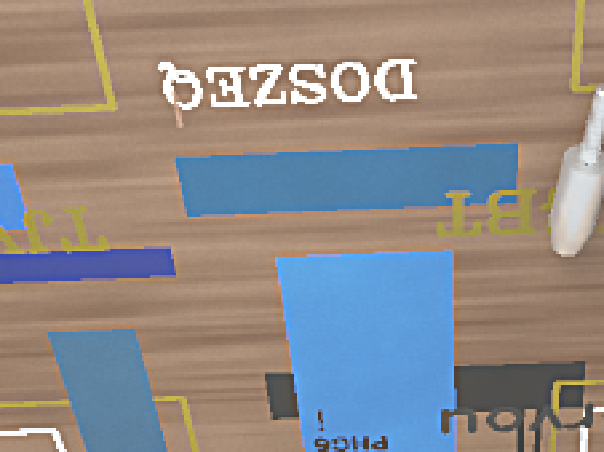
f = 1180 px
**Is pixel (271, 70) more in the foreground than pixel (249, 410)?**
yes

**Of the two, pixel (164, 343) and pixel (284, 78), which is closest to the camera?**
pixel (284, 78)

**Camera-to-plug near (581, 180) range, in centimeters? Roughly is fine.**
approx. 23 centimetres

**Which is at less depth: pixel (343, 44) or pixel (201, 349)?**
pixel (343, 44)

**Need depth of pixel (404, 250) from the camera. Give it in centimeters. Roughly is fine.**
approx. 26 centimetres

